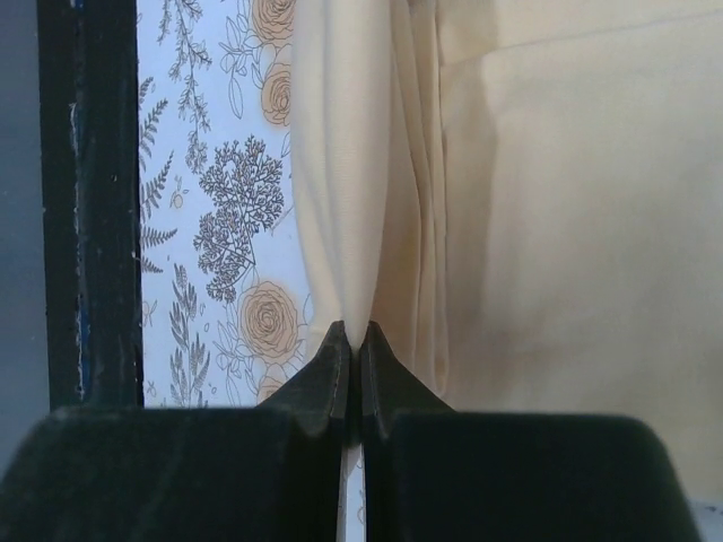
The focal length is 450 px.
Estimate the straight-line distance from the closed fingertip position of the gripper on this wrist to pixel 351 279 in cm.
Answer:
2.7

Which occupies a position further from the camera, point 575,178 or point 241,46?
point 241,46

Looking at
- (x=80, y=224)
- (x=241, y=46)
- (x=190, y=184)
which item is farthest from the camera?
(x=80, y=224)

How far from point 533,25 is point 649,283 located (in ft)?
0.277

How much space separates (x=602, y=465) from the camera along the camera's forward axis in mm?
31

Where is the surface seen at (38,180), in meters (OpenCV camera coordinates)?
(-0.249, -0.074, 0.339)

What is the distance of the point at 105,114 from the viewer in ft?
0.923

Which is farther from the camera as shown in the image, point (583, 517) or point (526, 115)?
point (526, 115)

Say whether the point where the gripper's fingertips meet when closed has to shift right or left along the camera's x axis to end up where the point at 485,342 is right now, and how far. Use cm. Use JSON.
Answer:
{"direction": "right", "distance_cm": 4.4}

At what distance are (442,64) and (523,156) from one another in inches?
1.75

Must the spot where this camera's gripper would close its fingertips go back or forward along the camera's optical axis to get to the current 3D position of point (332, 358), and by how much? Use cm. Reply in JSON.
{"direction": "back", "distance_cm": 4.2}

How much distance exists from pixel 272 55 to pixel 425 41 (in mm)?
81

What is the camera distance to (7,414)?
1.338ft

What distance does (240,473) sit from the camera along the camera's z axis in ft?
0.101

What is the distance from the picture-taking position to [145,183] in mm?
263

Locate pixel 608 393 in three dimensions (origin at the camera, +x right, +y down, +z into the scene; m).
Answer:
(0.076, 0.036, 0.136)

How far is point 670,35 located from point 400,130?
0.260 ft

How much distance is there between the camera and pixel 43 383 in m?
0.360

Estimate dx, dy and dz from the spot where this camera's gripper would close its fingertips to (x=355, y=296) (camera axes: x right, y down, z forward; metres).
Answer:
(-0.001, -0.013, -0.020)

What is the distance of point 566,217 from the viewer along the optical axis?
0.136 m

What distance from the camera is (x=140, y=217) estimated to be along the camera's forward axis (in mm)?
268

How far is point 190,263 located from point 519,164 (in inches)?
7.08

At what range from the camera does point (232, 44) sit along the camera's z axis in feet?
0.705

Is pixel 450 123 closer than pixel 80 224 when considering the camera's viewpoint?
Yes

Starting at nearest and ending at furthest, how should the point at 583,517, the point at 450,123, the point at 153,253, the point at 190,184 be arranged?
the point at 583,517 < the point at 450,123 < the point at 190,184 < the point at 153,253

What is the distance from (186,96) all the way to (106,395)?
21.1 cm

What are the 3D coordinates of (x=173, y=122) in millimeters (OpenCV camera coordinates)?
(-104, -85, 244)
